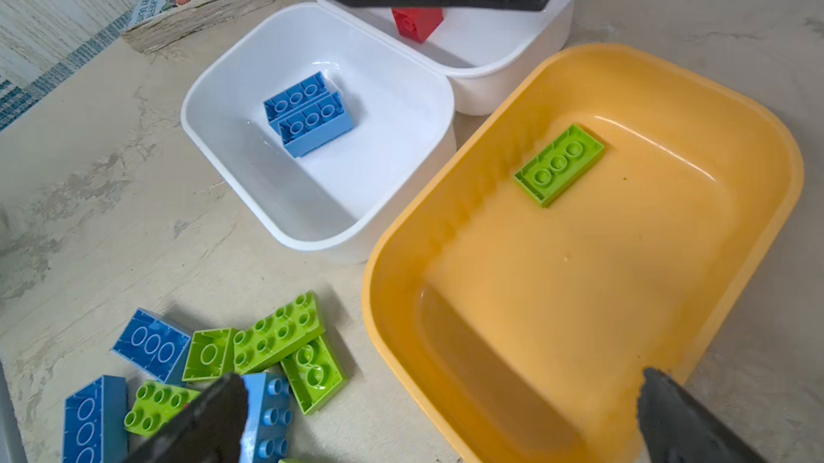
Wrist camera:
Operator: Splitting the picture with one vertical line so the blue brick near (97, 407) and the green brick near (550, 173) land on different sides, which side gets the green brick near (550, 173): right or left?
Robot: Right
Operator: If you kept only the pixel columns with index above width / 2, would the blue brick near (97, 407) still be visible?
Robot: No
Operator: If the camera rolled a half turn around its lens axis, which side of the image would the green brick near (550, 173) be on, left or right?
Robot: Left
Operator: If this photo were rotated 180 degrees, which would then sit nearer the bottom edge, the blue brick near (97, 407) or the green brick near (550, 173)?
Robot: The green brick
